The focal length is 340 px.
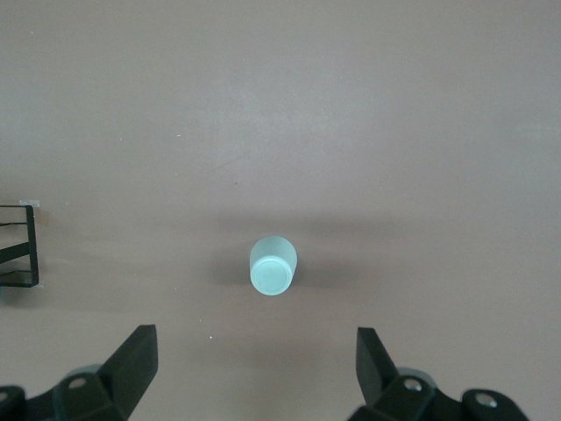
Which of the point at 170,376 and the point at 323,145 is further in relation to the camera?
the point at 170,376

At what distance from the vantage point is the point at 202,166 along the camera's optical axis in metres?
0.517

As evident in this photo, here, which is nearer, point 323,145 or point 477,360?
point 323,145

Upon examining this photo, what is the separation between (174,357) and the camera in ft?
1.846

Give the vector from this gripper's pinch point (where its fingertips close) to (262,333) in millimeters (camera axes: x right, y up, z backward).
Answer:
(-22, -140, -391)

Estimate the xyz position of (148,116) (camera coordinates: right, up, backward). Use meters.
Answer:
(-0.201, 0.144, -0.507)

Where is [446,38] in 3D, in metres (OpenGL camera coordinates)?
(0.237, 0.251, -0.486)

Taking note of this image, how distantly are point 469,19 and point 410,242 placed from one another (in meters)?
0.334

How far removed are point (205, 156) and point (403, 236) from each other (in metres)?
0.329

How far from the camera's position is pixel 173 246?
1.757ft

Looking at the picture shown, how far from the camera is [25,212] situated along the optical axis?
1.727ft

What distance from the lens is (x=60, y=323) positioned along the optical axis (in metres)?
0.556

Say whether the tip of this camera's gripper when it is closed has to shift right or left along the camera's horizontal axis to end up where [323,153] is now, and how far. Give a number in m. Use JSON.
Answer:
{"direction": "right", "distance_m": 0.073}

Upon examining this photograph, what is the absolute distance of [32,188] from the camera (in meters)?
0.525

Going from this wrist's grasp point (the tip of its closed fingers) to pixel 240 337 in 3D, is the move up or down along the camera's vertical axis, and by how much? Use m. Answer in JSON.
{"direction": "down", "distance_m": 0.146}

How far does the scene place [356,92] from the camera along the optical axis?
1.635 ft

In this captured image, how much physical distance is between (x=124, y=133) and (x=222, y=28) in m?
0.213

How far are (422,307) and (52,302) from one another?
1.979ft

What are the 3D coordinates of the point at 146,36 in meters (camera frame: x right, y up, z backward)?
(-0.198, 0.256, -0.491)

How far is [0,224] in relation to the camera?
1.732 feet

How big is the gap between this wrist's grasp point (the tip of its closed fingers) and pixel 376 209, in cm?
39.6

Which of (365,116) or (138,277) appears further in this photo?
(138,277)

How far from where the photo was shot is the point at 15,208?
527 millimetres

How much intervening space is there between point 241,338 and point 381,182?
0.337 metres

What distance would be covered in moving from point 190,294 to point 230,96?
31.4 centimetres
